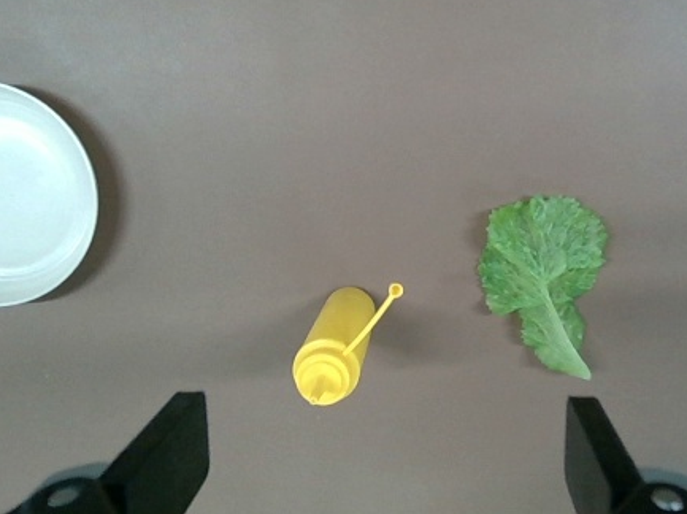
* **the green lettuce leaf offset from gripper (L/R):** 113 mm right
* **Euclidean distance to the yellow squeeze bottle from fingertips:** 273 mm
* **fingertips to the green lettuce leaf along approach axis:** 381 mm
